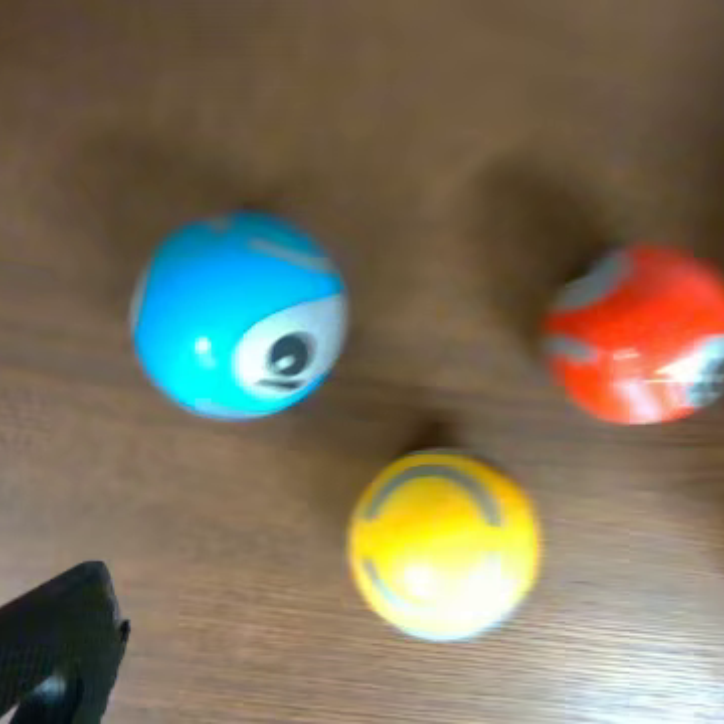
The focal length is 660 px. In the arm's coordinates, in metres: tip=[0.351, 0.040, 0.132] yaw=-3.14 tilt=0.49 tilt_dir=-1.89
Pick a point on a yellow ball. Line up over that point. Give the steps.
Yellow ball: at (443, 535)
Spot straight below the gripper: (377, 476)
Gap right in the picture ≈ 0.018 m
Gap up in the picture ≈ -0.015 m
Picture right, in the arm's axes = (cos(yaw), sin(yaw)) = (cos(-3.14), sin(-3.14)) = (-1.000, -0.002)
Picture up, in the arm's axes = (-sin(yaw), cos(yaw)) = (0.002, -1.000)
Move = gap right * picture right + gap up * picture up = 0.018 * (-1.000, -0.002) + (-0.015) * (0.002, -1.000) = (-0.018, 0.015) m
Goal = tip + move = (0.351, 0.040) + (-0.018, 0.015) = (0.333, 0.055) m
Length of the move = sqrt((-0.018)^2 + 0.015^2) = 0.023 m
Lined up before the move (within 0.02 m)? 0.023 >= 0.02, so no
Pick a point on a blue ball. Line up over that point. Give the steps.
Blue ball: at (238, 318)
Spot straight below the gripper: (377, 476)
Gap right in the picture ≈ -0.039 m
Gap up in the picture ≈ 0.045 m
Picture right, in the arm's axes = (cos(yaw), sin(yaw)) = (cos(-3.14), sin(-3.14)) = (-1.000, -0.002)
Picture up, in the arm's axes = (-sin(yaw), cos(yaw)) = (0.002, -1.000)
Move = gap right * picture right + gap up * picture up = -0.039 * (-1.000, -0.002) + 0.045 * (0.002, -1.000) = (0.039, -0.045) m
Goal = tip + move = (0.351, 0.040) + (0.039, -0.045) = (0.390, -0.005) m
Length of the move = sqrt(0.039^2 + (-0.045)^2) = 0.060 m
Lined up before the move (within 0.02 m)? 0.060 >= 0.02, so no
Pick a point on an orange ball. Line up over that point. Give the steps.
Orange ball: at (644, 324)
Spot straight below the gripper: (377, 476)
Gap right in the picture ≈ 0.077 m
Gap up in the picture ≈ 0.046 m
Picture right, in the arm's axes = (cos(yaw), sin(yaw)) = (cos(-3.14), sin(-3.14)) = (-1.000, -0.002)
Picture up, in the arm's axes = (-sin(yaw), cos(yaw)) = (0.002, -1.000)
Move = gap right * picture right + gap up * picture up = 0.077 * (-1.000, -0.002) + 0.046 * (0.002, -1.000) = (-0.077, -0.046) m
Goal = tip + move = (0.351, 0.040) + (-0.077, -0.046) = (0.274, -0.006) m
Length of the move = sqrt((-0.077)^2 + (-0.046)^2) = 0.090 m
Lined up before the move (within 0.02 m)? 0.090 >= 0.02, so no
